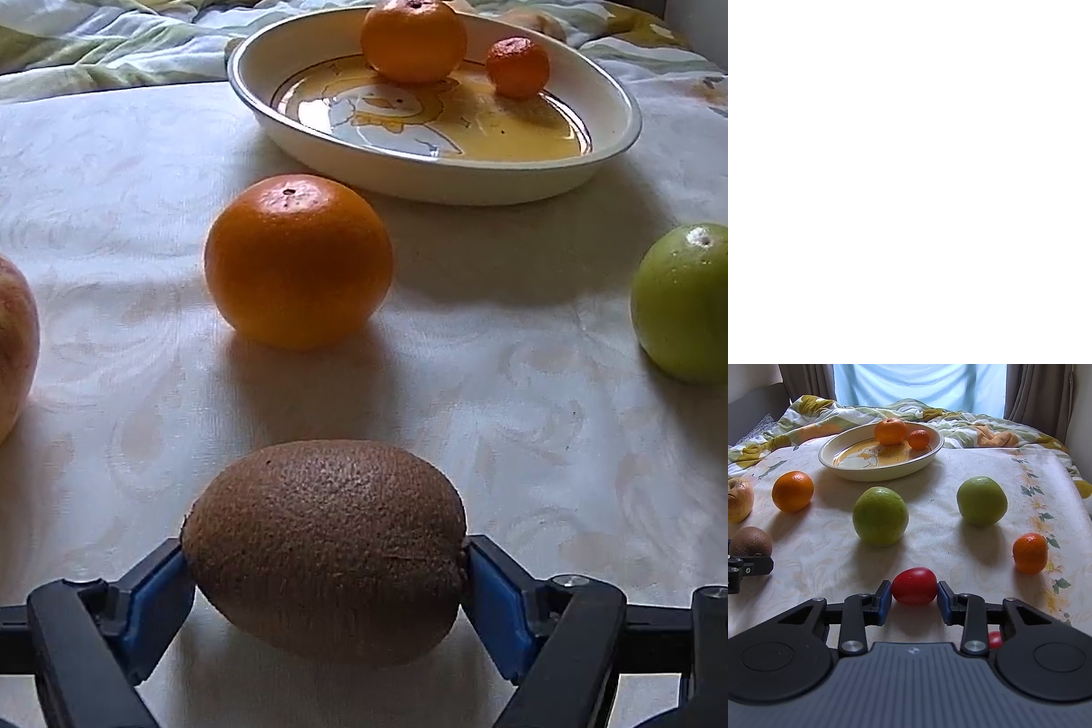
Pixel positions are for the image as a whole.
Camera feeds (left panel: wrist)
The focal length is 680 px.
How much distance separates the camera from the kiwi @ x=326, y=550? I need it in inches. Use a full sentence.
Measured from the camera, the kiwi @ x=326, y=550 is 4.7 inches away.
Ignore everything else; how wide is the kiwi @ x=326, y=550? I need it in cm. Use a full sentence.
The real-world width of the kiwi @ x=326, y=550 is close to 5.6 centimetres.
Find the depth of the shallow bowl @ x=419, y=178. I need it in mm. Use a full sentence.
Relative to the camera, the shallow bowl @ x=419, y=178 sits at a depth of 238 millimetres.
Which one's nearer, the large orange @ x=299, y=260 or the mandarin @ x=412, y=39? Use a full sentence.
Of the large orange @ x=299, y=260 and the mandarin @ x=412, y=39, the one in front from the camera's view is the large orange.
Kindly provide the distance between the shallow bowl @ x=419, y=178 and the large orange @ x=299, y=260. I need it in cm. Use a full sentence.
As the crow flies, the shallow bowl @ x=419, y=178 to the large orange @ x=299, y=260 is 7.8 centimetres.
